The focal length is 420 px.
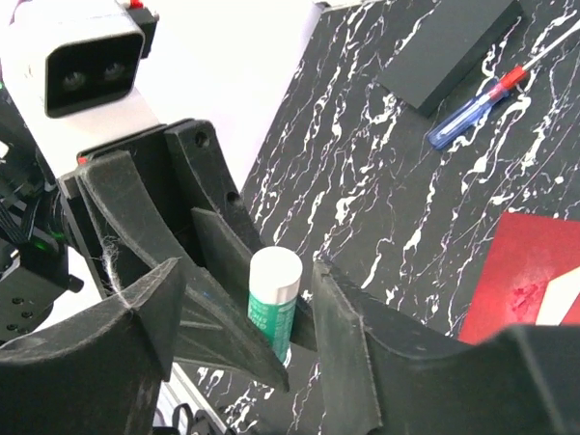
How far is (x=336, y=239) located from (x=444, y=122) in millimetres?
202

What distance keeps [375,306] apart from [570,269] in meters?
0.359

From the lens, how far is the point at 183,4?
690 millimetres

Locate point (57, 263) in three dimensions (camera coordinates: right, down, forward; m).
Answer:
(-0.150, 0.030, 0.261)

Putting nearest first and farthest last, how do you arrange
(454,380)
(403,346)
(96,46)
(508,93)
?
1. (454,380)
2. (403,346)
3. (96,46)
4. (508,93)

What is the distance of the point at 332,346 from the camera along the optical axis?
0.099m

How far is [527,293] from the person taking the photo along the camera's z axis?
39.2cm

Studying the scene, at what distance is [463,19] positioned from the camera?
20.64 inches

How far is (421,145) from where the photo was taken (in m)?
0.536

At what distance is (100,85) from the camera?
0.589 feet

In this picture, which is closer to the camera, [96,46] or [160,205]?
[96,46]

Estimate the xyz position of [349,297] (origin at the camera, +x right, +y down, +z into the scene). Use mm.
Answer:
(14, 20, 103)

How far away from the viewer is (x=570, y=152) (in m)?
0.411

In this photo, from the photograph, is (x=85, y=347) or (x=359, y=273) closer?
(x=85, y=347)

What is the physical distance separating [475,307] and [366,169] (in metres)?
0.240

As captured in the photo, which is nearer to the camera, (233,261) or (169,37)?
(233,261)

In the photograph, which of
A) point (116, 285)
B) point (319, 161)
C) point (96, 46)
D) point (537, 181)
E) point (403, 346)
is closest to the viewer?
point (403, 346)

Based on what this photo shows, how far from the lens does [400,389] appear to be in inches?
2.04

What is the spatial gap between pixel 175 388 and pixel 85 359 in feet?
2.425

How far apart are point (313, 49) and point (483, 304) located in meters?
0.557

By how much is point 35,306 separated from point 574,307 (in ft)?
1.367

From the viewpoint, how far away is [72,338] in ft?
0.247

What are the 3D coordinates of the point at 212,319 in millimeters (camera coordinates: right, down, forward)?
(-33, 43, 174)
